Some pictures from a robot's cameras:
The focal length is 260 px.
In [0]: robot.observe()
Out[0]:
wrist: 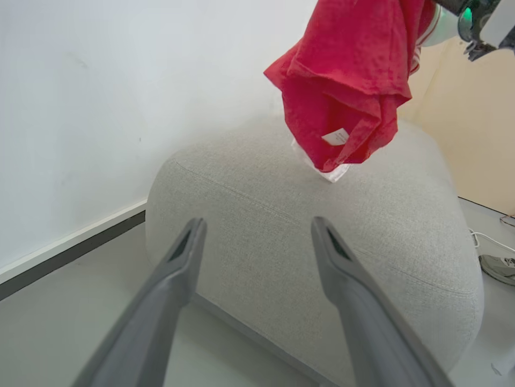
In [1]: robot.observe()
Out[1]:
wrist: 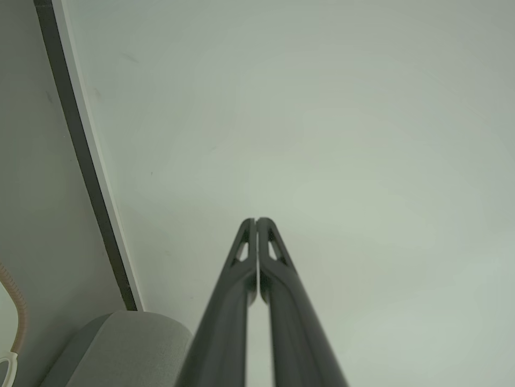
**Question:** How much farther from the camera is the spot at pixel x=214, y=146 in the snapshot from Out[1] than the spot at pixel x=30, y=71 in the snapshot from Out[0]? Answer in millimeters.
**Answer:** 273

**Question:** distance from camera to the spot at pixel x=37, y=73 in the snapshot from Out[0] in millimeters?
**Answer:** 412

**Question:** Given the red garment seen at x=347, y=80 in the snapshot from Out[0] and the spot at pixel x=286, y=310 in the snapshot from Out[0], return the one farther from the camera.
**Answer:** spot at pixel x=286, y=310 in the snapshot from Out[0]

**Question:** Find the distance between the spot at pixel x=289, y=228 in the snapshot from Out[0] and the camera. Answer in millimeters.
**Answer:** 370

